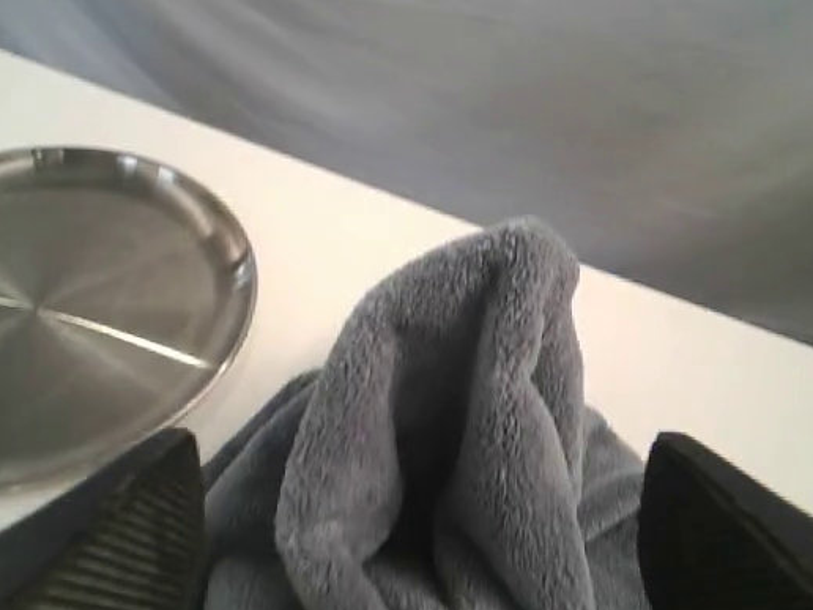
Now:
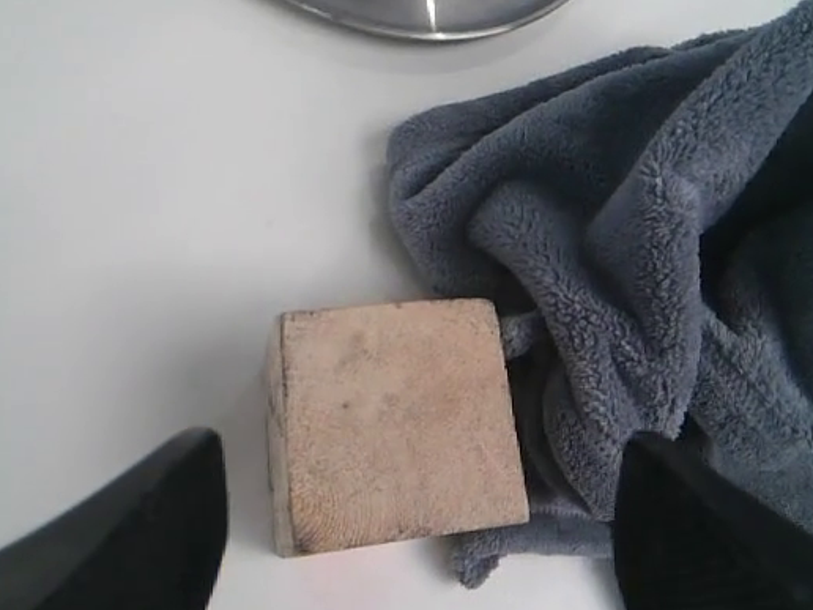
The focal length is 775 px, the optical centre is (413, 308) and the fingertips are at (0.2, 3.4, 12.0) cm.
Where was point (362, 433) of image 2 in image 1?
out of view
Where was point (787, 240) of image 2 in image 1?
[455, 506]
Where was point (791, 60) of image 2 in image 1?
[347, 393]
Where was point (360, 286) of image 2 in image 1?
out of view
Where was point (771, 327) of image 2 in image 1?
[481, 590]
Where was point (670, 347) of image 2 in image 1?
out of view
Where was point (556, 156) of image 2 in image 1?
[246, 521]
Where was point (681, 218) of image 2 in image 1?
[327, 562]
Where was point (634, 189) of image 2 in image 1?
[283, 553]
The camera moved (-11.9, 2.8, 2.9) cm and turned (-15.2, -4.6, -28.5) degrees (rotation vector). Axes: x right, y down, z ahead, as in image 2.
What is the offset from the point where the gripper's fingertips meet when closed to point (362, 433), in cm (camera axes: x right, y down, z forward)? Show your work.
Match in image 1: out of view, so can't triangulate
Depth by eye ≈ 25.1 cm
Right of the camera = (x - centre x) × depth / focal length = (362 - 413) × 25.1 / 775 = -1.7 cm
Down from the camera = (y - centre y) × depth / focal length = (433 - 308) × 25.1 / 775 = 4.0 cm
Offset = (right, down, depth) - fingertips = (-1.7, 4.0, 25.1) - (0.2, 3.4, 12.0) = (-1.9, 0.6, 13.1) cm
Is that point where the fingertips would close? no
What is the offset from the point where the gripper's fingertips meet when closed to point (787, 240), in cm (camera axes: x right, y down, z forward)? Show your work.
Match in image 1: (455, 506)
Lens distortion: small
With the camera's turn undone = (455, 506) rotated by (15.2, 4.6, 28.5) degrees = (466, 316)
Parallax in x = 466 - 787 = -321 px
Pixels from centre = 466 - 413 = 53 px
Depth = (focal length × move right - pixels from centre × move ahead) / parallax = (775 × (-11.9) - 53 × 2.9) / (-321) = (-9222.5 - 153.7) / (-321) = -9376.2 / (-321) = 29.2 cm
Right of the camera ≈ 13.9 cm
Down from the camera ≈ -2.6 cm
Offset = (right, down, depth) - fingertips = (13.9, -2.6, 29.2) - (0.2, 3.4, 12.0) = (13.7, -6.0, 17.2) cm
Is that point where the fingertips would close? no
